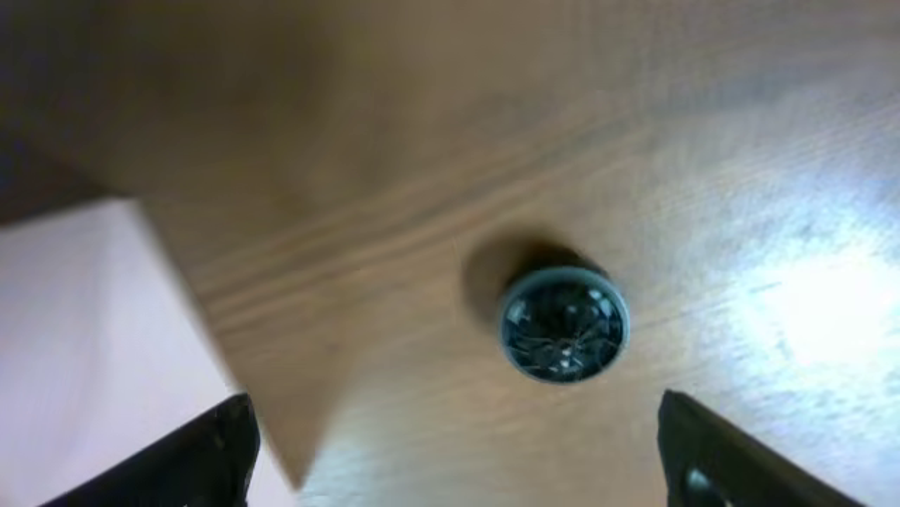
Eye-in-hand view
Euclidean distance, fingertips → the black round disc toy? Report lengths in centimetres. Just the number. 9.4
